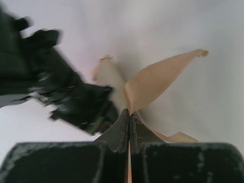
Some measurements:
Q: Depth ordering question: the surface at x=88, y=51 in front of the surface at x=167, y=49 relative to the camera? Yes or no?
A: No.
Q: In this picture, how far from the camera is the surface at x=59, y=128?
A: 62.7cm.
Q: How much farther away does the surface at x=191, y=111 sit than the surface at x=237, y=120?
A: 7.7cm.
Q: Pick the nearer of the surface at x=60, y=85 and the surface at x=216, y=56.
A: The surface at x=60, y=85.
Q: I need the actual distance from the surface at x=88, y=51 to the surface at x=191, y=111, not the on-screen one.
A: 47.3cm.
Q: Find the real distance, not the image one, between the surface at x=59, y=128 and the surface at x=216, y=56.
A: 57.2cm.
